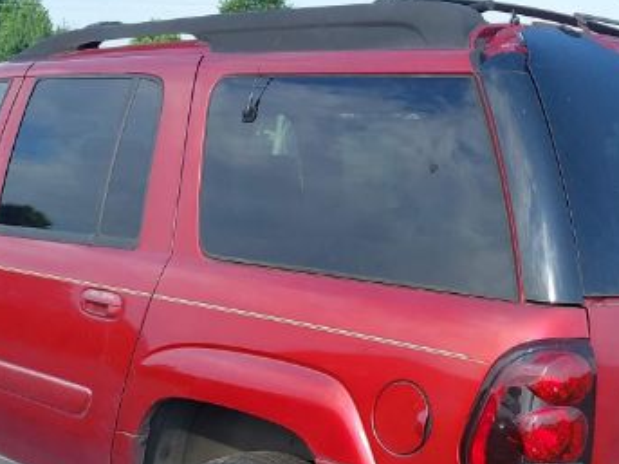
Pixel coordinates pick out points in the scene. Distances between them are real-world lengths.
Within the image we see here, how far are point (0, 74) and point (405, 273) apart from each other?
240 centimetres

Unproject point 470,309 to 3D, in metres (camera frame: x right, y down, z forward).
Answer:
(0.39, 0.19, 2.87)

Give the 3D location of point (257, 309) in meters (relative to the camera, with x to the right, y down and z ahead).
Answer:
(-0.15, 0.22, 3.31)

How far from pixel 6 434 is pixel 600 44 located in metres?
2.47

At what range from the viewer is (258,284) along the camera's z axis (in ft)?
11.0

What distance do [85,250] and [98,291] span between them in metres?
0.21

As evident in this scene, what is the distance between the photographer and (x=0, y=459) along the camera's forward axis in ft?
14.3

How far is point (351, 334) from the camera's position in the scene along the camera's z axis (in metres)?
3.04

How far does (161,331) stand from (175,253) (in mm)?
256

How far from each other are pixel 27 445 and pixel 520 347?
7.02 ft

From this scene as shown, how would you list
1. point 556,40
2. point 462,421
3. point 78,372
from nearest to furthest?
point 462,421 → point 556,40 → point 78,372

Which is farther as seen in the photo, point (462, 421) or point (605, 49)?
point (605, 49)

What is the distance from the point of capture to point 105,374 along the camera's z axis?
3755 millimetres

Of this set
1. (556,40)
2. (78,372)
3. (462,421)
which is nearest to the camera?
(462,421)

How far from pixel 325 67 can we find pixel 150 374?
1050 millimetres

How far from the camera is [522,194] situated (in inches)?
114

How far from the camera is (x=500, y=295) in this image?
2.86 m

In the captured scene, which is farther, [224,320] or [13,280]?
[13,280]

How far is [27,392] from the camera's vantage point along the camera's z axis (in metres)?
4.10

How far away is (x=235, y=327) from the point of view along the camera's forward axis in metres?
3.36

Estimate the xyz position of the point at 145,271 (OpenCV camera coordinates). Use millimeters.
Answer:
(-516, 127, 3720)

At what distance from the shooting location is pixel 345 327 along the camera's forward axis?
3.06 meters
